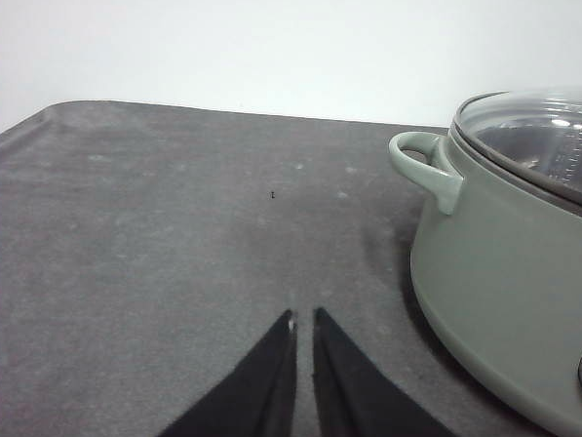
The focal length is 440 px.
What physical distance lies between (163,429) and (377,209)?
30.7 centimetres

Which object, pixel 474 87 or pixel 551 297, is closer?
pixel 551 297

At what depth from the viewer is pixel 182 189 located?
18.87 inches

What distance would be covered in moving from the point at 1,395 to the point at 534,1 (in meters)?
0.76

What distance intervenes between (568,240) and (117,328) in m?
0.27

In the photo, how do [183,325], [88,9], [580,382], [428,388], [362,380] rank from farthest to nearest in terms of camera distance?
[88,9]
[183,325]
[428,388]
[580,382]
[362,380]

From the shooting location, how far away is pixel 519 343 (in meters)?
0.22

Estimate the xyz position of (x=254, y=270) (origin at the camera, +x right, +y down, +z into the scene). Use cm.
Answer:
(-2.9, 4.3, 36.4)

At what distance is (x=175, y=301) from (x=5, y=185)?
0.860ft

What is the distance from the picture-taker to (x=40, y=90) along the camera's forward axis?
0.73 m

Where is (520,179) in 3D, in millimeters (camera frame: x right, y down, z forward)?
(110, -18, 208)

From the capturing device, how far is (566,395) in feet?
0.69

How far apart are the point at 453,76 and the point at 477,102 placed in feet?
1.39

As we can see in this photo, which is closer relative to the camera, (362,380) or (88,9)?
(362,380)

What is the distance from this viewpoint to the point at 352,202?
0.48m

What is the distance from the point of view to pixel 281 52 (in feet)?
2.24

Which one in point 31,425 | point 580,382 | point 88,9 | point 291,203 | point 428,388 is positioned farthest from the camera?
point 88,9

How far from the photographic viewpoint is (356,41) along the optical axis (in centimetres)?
67.2

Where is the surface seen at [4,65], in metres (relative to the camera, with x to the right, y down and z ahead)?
(-0.445, -0.237, 0.707)

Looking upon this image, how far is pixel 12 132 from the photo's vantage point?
0.59 metres

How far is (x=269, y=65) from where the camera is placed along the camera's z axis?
695 millimetres

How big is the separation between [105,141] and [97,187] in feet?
0.44

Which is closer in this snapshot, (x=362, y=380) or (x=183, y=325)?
(x=362, y=380)
